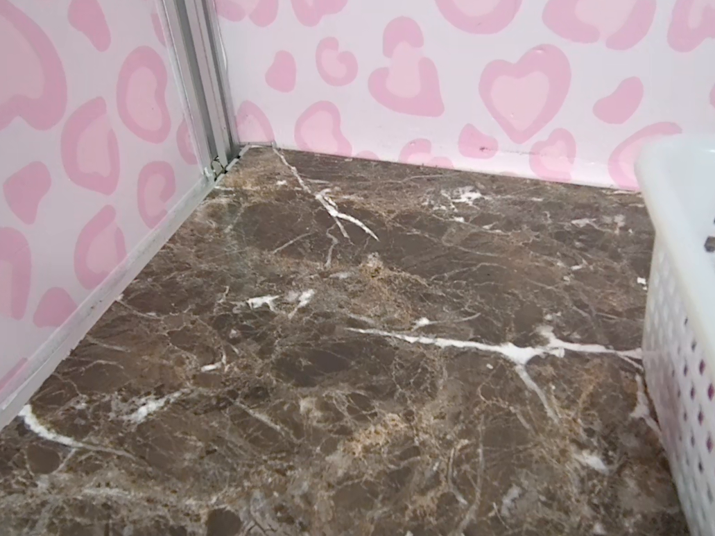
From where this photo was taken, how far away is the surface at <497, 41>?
0.399 m

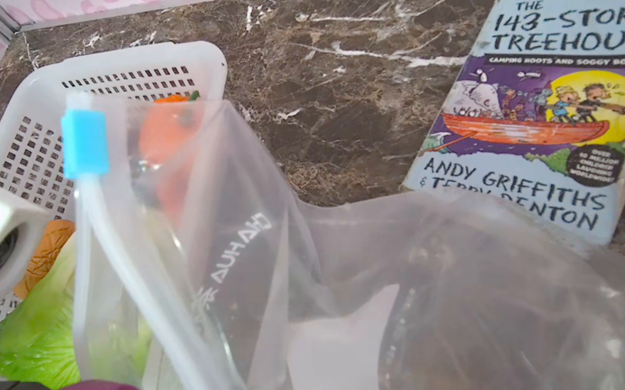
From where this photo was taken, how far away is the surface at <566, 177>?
0.306 m

